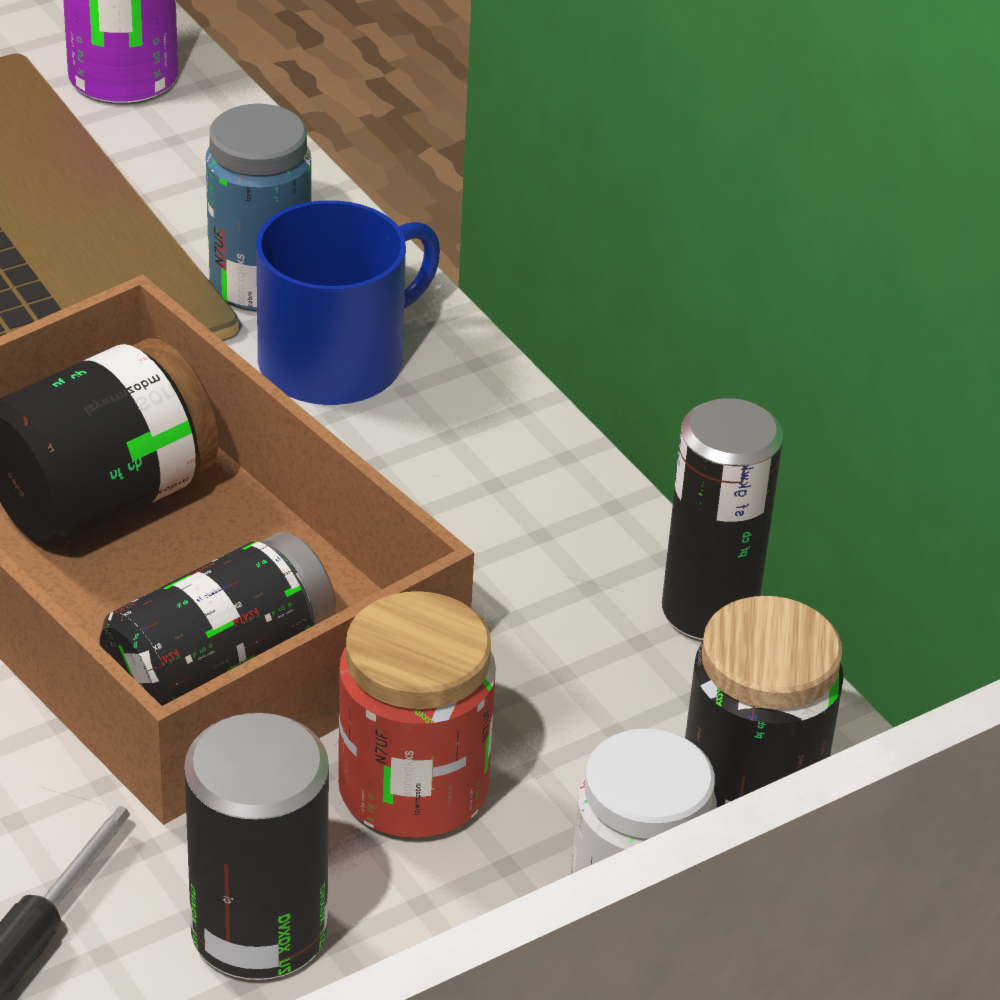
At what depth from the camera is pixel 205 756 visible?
132.0cm

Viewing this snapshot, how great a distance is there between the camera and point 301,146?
1707mm

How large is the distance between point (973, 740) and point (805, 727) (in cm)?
23.5

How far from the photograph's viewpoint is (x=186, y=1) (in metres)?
3.406

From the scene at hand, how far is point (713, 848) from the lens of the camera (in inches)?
44.02

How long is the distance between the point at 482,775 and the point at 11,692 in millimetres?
261

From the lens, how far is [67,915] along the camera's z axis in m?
1.404

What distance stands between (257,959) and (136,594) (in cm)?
27.8

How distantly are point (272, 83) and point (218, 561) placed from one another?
1.849 m

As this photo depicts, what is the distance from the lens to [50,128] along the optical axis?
1886 mm

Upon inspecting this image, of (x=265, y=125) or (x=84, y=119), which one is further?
(x=84, y=119)

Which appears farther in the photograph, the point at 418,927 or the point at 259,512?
the point at 259,512

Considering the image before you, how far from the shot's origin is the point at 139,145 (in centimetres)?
189.7

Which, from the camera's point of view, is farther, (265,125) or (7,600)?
(265,125)

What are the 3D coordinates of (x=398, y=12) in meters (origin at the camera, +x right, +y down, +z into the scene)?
(-0.120, -0.576, 3.409)

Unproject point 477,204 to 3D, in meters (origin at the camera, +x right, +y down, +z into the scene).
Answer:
(-0.020, -0.258, 2.514)

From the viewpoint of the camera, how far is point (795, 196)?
2082 mm

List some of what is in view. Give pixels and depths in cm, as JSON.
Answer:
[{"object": "jar", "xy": [219, 616], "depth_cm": 147.9}]
